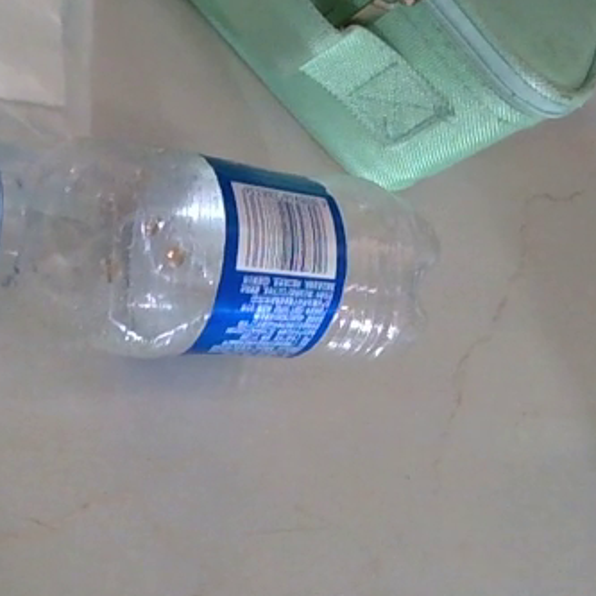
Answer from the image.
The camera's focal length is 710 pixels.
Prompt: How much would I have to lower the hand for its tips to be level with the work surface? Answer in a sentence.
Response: The tool tip's height over the work surface is 113 mm.

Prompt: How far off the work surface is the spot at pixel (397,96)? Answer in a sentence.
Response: Relative to the work surface, the height of the spot at pixel (397,96) is 47 mm.

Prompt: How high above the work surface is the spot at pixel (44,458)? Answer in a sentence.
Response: The spot at pixel (44,458) is 0 mm above the work surface.

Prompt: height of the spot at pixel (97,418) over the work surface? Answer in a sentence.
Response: The spot at pixel (97,418) is 0 mm above the work surface.

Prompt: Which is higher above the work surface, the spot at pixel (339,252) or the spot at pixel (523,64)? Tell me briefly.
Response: The one that's higher is the spot at pixel (523,64).

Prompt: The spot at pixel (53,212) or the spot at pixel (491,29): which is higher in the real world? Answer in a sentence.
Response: Of the spot at pixel (53,212) and the spot at pixel (491,29), the spot at pixel (491,29) is higher.

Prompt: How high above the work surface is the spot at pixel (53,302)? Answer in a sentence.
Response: Relative to the work surface, the height of the spot at pixel (53,302) is 42 mm.

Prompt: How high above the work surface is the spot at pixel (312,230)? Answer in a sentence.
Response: Relative to the work surface, the height of the spot at pixel (312,230) is 59 mm.

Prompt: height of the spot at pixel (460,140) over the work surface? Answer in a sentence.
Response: The spot at pixel (460,140) is 49 mm above the work surface.

